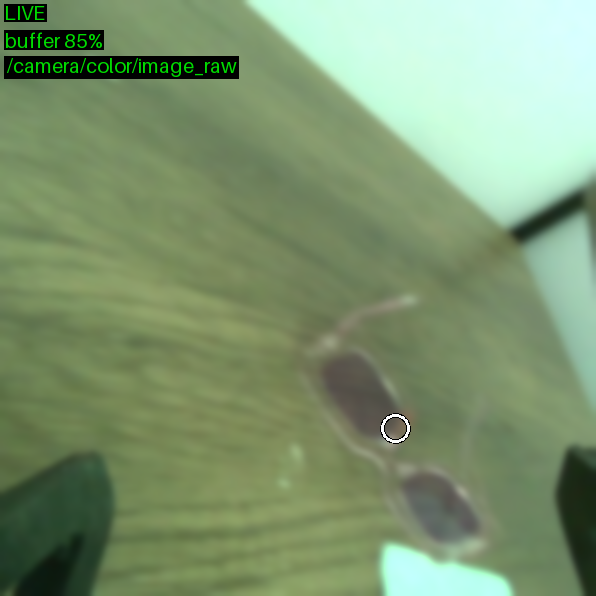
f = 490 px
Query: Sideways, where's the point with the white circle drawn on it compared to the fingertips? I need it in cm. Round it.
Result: 4 right
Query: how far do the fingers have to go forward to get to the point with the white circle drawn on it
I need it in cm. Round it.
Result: 18
